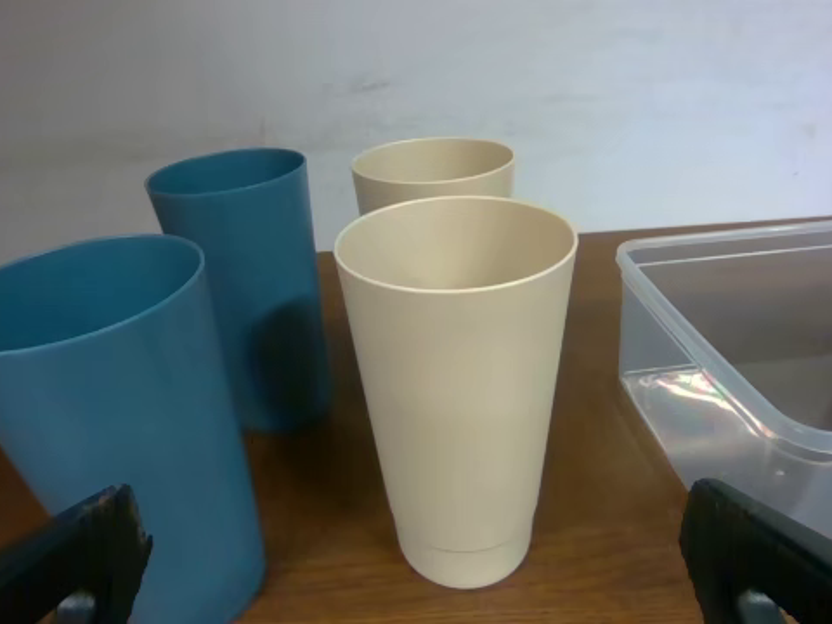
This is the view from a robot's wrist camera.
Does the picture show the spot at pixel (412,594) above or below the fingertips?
below

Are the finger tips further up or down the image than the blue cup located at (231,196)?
down

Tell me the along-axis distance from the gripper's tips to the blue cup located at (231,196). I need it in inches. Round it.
8 inches

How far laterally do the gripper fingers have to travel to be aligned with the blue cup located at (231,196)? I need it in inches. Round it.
left: 4 inches

